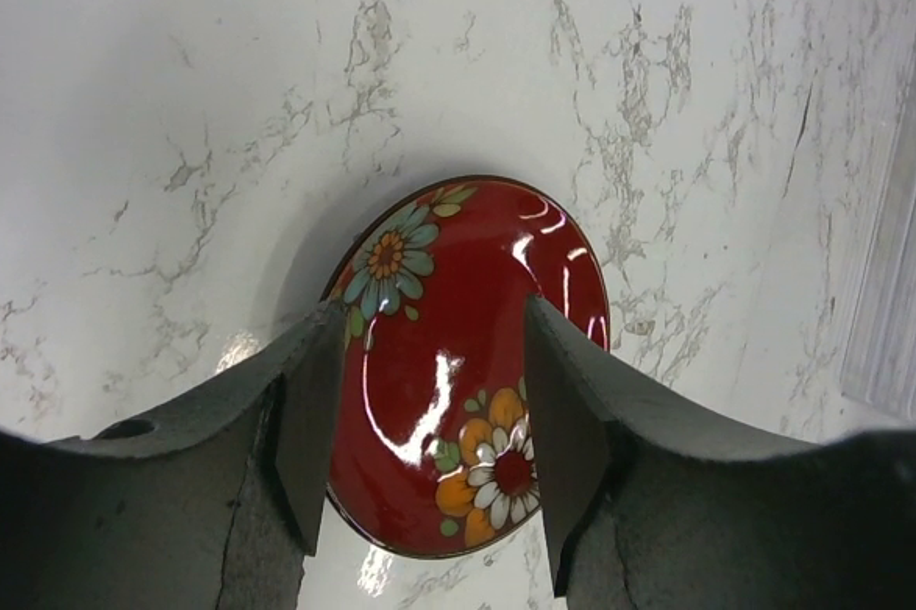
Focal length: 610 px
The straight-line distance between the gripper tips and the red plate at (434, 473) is 5 inches.
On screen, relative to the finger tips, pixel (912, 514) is lower.
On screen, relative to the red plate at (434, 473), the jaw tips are higher.
